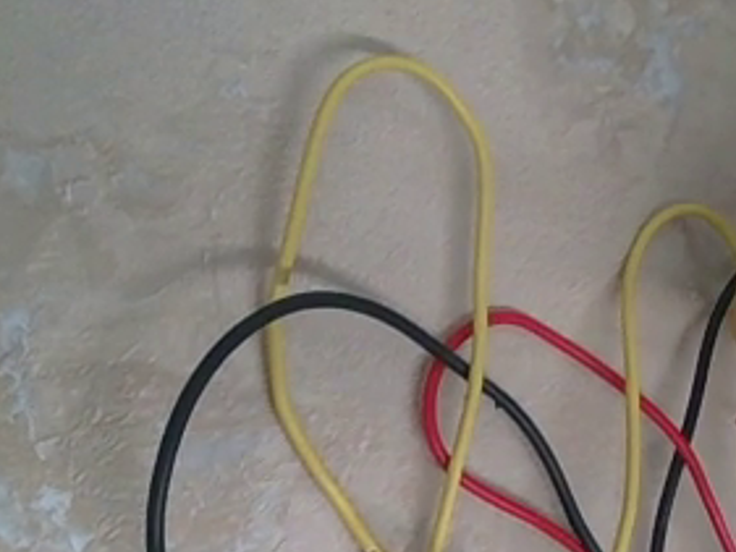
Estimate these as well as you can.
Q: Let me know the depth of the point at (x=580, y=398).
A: 24.1 cm
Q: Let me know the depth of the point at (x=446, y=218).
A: 23.0 cm
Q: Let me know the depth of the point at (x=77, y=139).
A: 19.6 cm
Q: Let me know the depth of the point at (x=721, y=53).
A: 27.4 cm
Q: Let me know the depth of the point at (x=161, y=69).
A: 20.5 cm
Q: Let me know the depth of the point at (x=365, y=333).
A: 21.8 cm
